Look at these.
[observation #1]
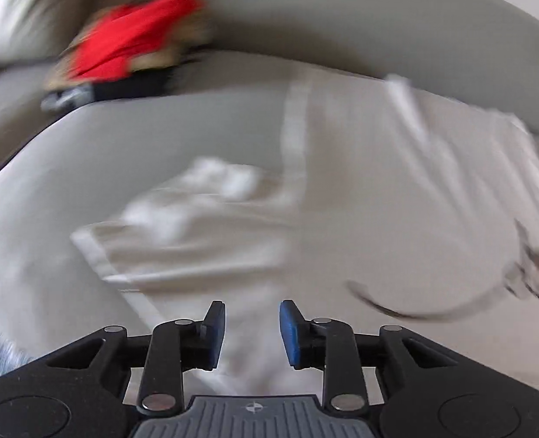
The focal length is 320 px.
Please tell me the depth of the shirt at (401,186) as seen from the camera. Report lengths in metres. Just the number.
0.322
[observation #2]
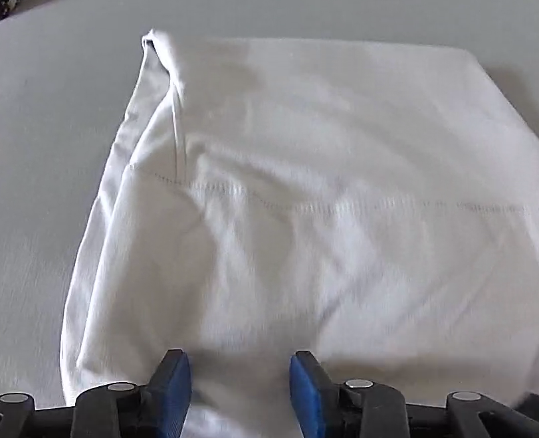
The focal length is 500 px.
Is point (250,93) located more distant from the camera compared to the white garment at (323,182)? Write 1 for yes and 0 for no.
1
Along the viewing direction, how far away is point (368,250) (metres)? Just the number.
0.192
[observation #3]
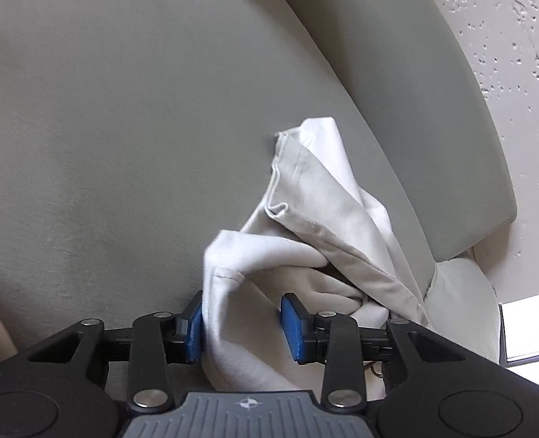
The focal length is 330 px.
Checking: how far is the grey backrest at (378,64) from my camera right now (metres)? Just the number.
0.539
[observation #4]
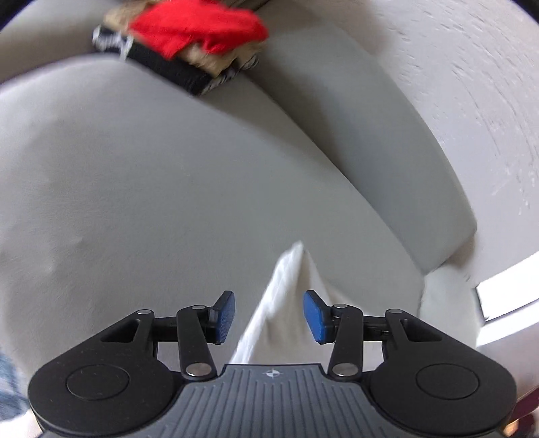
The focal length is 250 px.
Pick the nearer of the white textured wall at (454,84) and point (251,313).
point (251,313)
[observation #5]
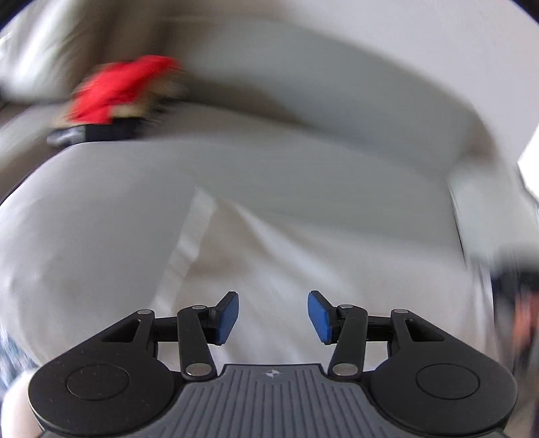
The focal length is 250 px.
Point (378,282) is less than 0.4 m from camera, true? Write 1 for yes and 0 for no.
1
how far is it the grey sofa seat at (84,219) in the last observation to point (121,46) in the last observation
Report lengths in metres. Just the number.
0.577
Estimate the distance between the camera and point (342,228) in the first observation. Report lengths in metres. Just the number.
0.269
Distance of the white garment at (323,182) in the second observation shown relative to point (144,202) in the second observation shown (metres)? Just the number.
0.079
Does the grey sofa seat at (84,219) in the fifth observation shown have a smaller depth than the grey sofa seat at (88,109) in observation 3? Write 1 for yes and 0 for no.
0
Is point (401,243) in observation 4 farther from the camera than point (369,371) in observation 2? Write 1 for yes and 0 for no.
1
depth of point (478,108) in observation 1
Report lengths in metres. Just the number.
0.478
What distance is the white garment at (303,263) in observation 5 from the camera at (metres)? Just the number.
0.283
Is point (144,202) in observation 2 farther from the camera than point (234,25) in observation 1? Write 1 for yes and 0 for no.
0
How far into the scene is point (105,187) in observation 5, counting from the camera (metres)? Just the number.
0.299
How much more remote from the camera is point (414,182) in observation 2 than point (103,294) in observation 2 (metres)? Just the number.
0.048
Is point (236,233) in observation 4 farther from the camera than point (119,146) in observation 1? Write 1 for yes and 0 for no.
0
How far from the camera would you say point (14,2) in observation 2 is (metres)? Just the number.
0.430
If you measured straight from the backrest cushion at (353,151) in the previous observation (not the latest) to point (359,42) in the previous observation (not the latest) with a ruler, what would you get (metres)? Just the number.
0.344
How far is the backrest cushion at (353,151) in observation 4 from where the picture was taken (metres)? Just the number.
0.571
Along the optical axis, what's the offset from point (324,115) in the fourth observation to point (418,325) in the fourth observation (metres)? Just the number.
-0.467
